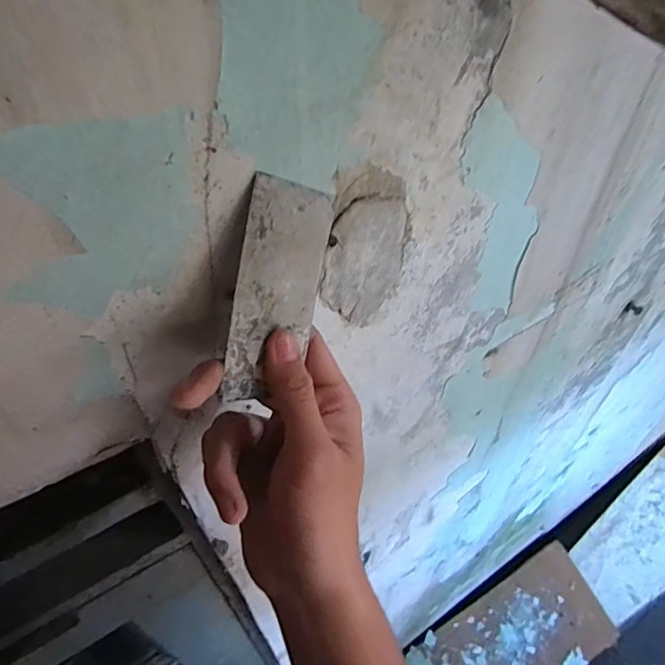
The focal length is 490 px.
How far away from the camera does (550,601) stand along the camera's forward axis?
1.86 meters

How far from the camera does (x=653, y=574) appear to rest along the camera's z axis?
1995 mm

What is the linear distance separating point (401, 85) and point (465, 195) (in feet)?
0.32

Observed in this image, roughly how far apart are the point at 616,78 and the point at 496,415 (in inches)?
16.28

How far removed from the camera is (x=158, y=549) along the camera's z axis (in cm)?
39.4

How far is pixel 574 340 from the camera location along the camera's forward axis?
61.2 cm

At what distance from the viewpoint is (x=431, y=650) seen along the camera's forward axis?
1780 millimetres

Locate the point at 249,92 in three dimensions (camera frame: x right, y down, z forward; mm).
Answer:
(-32, -92, 187)

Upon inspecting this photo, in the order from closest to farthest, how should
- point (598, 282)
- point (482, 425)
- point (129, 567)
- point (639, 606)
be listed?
point (129, 567) → point (598, 282) → point (482, 425) → point (639, 606)

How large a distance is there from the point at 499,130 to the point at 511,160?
32mm

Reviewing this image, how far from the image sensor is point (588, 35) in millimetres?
276

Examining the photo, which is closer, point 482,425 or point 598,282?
point 598,282

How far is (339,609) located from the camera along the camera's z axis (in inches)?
8.98

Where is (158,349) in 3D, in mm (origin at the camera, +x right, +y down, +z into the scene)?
(-86, 8, 241)

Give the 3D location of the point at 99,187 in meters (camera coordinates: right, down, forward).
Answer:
(-0.085, -0.053, 0.177)

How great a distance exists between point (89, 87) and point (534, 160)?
10.61 inches

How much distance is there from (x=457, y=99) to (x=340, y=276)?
4.30 inches

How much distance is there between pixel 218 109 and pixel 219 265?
0.231ft

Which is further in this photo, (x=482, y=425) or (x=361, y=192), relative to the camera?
(x=482, y=425)

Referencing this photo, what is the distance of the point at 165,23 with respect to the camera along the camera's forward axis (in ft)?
0.51

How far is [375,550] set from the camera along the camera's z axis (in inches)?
27.05

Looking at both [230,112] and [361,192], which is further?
[361,192]

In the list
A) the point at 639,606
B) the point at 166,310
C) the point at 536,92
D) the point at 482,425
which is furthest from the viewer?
the point at 639,606
